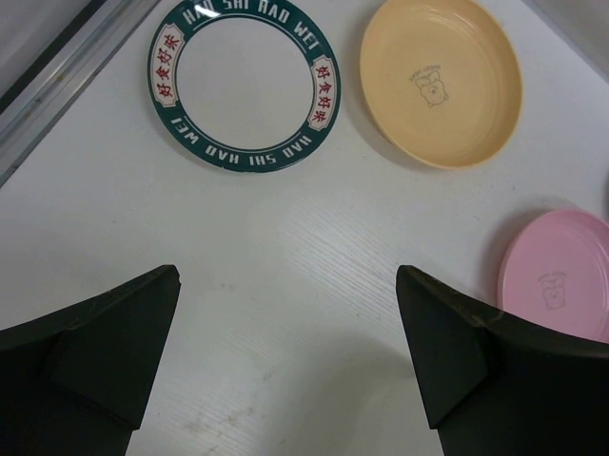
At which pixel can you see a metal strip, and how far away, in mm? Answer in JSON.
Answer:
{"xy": [57, 75], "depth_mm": 320}

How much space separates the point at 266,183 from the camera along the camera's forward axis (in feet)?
1.17

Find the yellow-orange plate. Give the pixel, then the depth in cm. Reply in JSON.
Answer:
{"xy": [440, 81], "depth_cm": 41.2}

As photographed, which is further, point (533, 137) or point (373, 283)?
point (533, 137)

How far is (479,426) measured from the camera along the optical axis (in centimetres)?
8.2

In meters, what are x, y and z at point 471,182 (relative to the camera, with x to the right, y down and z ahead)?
(0.186, -0.057, 0.418)

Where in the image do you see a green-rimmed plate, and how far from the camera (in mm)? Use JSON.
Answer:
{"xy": [243, 85], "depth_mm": 354}

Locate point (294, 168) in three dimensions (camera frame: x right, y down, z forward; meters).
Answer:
(-0.012, -0.063, 0.364)

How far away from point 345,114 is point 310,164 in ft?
0.22

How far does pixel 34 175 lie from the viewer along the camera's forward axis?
306 mm

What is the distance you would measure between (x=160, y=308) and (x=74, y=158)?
254mm

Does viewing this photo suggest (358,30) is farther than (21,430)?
Yes

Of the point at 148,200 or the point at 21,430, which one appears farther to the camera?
the point at 148,200

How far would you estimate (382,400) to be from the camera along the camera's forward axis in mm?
373

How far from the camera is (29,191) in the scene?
305 mm

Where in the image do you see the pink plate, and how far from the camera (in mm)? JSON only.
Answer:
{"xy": [562, 275], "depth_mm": 439}

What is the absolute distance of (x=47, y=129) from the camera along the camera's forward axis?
0.31 meters

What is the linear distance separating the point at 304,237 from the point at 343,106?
0.14 meters

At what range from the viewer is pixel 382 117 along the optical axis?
0.39m

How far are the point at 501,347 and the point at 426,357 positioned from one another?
0.151 feet

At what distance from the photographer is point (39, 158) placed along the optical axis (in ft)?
1.01
